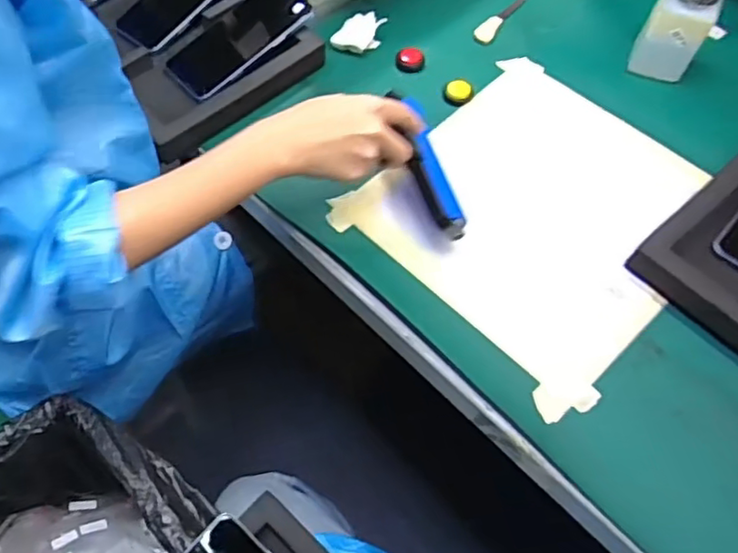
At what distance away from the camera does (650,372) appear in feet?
1.739

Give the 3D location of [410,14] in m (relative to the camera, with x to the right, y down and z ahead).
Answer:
(0.045, -0.319, 0.758)

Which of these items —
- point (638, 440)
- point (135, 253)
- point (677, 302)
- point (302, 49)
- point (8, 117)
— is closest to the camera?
point (8, 117)

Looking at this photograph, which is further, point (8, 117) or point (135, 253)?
point (135, 253)

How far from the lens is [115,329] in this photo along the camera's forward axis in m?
0.615

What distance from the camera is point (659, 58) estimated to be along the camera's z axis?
0.720 m

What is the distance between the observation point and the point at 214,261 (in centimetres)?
68.7

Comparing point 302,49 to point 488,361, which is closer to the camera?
point 488,361

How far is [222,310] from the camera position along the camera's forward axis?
28.58 inches

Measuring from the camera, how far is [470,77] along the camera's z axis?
0.698m

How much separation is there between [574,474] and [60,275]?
0.394 meters

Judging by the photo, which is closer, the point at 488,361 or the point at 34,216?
the point at 34,216

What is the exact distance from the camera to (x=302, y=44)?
666 millimetres

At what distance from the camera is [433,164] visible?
0.568 meters

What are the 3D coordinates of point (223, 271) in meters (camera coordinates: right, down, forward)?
(-0.174, -0.005, 0.700)

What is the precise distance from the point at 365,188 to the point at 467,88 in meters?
0.170

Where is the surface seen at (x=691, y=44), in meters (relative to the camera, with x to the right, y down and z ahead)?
(0.323, -0.239, 0.691)

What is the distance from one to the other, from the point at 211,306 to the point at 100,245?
32.4cm

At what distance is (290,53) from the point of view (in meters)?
0.660

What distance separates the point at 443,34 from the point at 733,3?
359mm

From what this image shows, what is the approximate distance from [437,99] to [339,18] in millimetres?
163

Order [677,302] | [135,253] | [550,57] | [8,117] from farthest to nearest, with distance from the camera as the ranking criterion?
[550,57], [677,302], [135,253], [8,117]

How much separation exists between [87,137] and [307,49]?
0.936 ft
